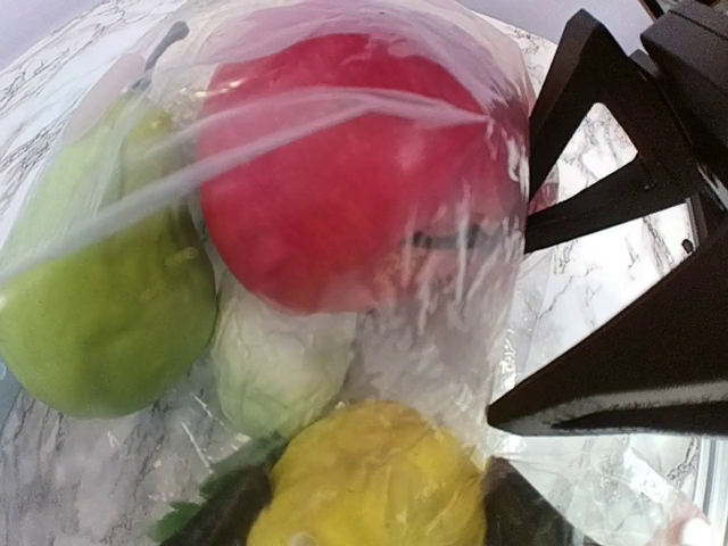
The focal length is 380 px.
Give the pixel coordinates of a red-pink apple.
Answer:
(352, 182)

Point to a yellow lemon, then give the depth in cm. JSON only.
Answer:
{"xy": [364, 478], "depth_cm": 6.8}

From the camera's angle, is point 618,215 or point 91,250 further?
point 618,215

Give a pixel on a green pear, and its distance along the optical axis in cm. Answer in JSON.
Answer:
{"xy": [104, 307], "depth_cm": 7.6}

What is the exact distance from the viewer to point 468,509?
0.07 metres

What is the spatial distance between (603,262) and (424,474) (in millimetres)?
187

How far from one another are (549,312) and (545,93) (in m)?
0.12

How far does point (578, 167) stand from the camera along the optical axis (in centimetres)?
23.7

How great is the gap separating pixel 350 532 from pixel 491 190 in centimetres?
7.6

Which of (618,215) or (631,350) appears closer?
(631,350)

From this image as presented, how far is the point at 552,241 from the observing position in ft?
0.39

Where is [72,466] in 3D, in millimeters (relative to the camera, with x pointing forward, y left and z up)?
(116, 126, -79)

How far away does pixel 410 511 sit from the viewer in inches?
2.48

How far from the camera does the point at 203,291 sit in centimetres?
10.1

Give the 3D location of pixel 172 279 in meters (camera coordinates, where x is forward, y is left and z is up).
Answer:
(0.091, 0.051, 0.000)

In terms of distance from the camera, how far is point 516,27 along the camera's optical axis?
35.7cm

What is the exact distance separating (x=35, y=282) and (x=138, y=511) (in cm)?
10.3

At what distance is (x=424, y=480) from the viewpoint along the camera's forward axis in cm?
6.9

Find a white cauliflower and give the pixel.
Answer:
(267, 364)

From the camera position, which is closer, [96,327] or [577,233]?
[96,327]

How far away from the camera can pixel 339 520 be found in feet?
0.20
